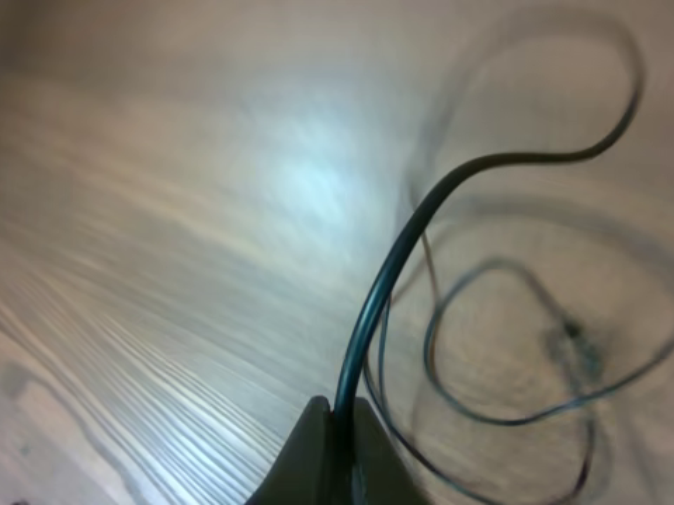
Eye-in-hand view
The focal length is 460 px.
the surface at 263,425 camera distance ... 0.38 meters
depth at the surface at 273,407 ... 0.38 meters
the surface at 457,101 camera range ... 0.36 meters
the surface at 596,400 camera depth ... 0.29 meters
